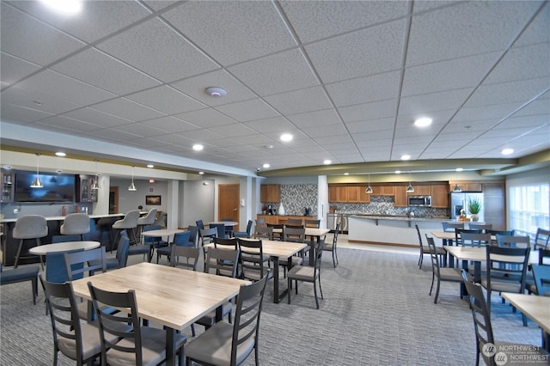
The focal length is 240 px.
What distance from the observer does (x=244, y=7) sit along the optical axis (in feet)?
4.23

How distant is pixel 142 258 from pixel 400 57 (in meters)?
6.68

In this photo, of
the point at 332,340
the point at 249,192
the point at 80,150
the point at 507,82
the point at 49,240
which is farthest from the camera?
the point at 249,192

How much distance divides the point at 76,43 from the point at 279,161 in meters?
5.60

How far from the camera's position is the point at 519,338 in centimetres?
265

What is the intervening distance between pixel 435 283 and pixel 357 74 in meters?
4.21

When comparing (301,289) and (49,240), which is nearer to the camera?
(301,289)

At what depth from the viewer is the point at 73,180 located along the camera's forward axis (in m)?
8.69

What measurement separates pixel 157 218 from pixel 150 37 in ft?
37.9

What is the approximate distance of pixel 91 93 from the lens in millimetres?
2383

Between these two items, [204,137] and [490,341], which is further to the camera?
[204,137]

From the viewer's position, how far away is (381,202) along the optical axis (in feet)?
32.2

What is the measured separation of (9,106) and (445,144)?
652 cm

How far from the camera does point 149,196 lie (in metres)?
12.3

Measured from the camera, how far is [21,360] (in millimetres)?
2254

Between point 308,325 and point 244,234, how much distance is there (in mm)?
3993

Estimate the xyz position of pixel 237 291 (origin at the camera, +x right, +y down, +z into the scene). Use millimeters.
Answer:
(-315, 916, 2064)

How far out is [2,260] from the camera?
5.29 meters

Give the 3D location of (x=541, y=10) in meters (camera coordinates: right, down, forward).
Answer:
(1.39, -0.90, 1.28)

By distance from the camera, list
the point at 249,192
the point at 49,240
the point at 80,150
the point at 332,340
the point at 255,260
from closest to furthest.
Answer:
the point at 332,340 < the point at 255,260 < the point at 80,150 < the point at 49,240 < the point at 249,192

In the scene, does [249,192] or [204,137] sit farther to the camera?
[249,192]

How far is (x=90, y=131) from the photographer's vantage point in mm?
3777

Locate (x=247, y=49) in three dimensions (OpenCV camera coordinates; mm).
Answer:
(-190, -910, 1668)
